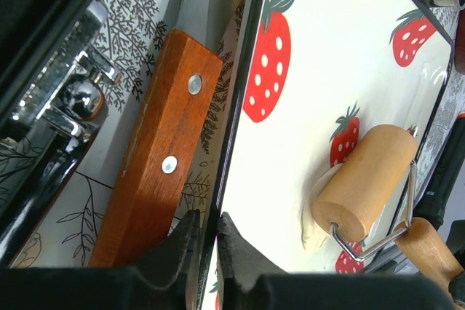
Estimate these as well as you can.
Edge to edge, how wide is the tan wooden roller located at x=349, y=203? Round it.
4 cm

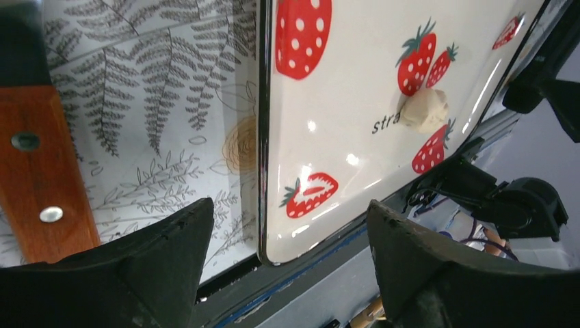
Edge to edge, how wide is the dough? Round it.
4 cm

